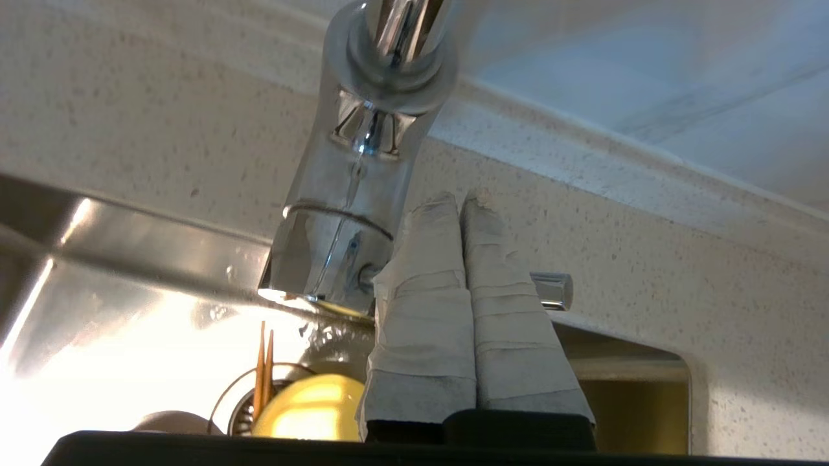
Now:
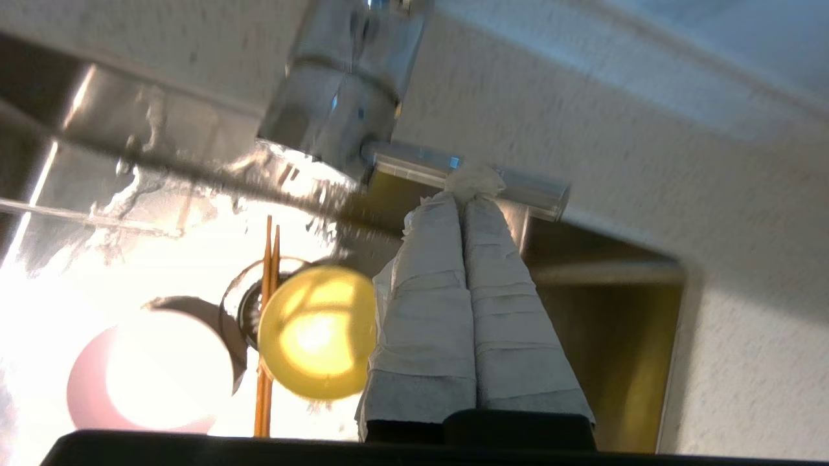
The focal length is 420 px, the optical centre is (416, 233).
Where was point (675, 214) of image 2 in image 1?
[669, 311]
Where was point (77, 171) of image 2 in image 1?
[69, 285]
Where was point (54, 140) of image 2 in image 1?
[50, 257]
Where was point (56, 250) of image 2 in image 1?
[37, 369]
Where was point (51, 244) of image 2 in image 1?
[37, 359]
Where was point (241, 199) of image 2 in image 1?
[233, 305]
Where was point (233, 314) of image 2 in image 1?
[222, 428]
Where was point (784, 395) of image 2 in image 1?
out of view
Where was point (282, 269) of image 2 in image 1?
[275, 377]
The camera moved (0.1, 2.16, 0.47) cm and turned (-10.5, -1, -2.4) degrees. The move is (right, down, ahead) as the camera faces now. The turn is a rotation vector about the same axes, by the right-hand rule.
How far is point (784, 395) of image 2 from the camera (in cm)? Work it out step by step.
In image 1: out of view, so can't triangulate
Depth ≈ 29.5 cm
